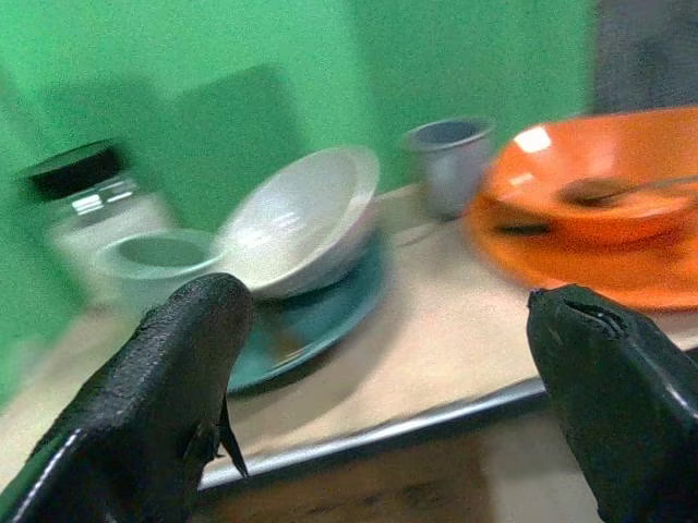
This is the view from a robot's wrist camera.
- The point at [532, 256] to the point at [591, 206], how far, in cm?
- 7.6 cm
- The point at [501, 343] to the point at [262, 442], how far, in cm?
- 15.6 cm
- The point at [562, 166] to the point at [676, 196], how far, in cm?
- 9.1 cm
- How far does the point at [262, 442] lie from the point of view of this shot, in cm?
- 26.0 cm
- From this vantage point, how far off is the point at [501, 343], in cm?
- 27.5 cm
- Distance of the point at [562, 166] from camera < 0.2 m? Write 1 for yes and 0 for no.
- 0
